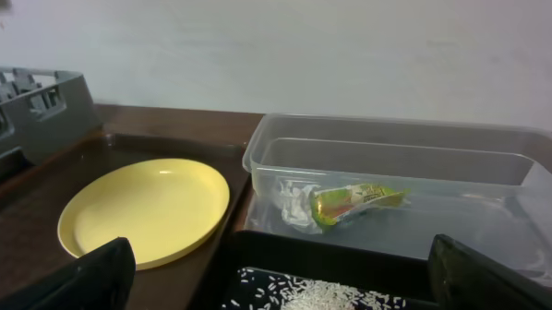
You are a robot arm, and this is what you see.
<question>I want to know how far the surface at (16, 139) is from the camera.</question>
<answer>43.2cm</answer>
<question>Tell me the distance from the viewpoint to the surface at (42, 199).</question>
<answer>37.7cm</answer>
<question>Which of the surface at (202, 67) or the surface at (105, 164) is the shorter distance from the camera?</question>
<answer>the surface at (105, 164)</answer>
<question>What's the as-the-crow-flies distance from the surface at (504, 239) to the surface at (105, 164)?</question>
<answer>52.7cm</answer>
<question>For this image, determine the depth of the surface at (271, 192).</question>
<answer>29.9cm</answer>
<question>Find the depth of the surface at (336, 100).</question>
<answer>57.8cm</answer>
<question>Depth of the surface at (504, 239) from the viewer?</question>
<answer>32.4cm</answer>
